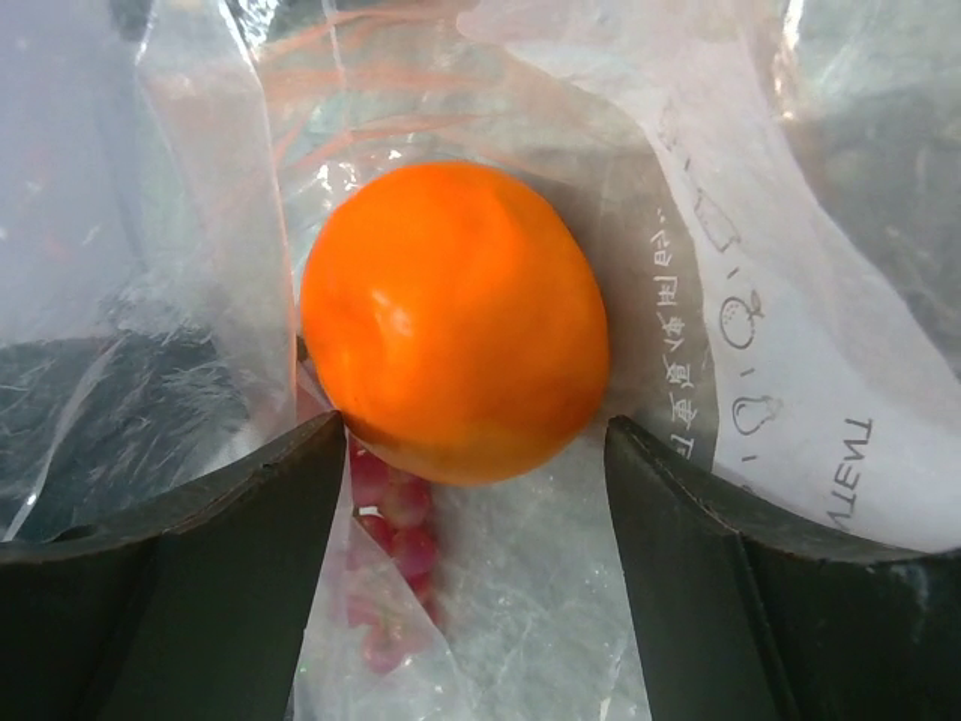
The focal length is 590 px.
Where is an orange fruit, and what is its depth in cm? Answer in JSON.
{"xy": [451, 316], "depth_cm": 11.9}
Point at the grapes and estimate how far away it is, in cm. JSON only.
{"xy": [400, 541], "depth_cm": 22.2}
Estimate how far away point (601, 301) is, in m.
0.14
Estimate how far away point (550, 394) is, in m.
0.13
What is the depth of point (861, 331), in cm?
10.8
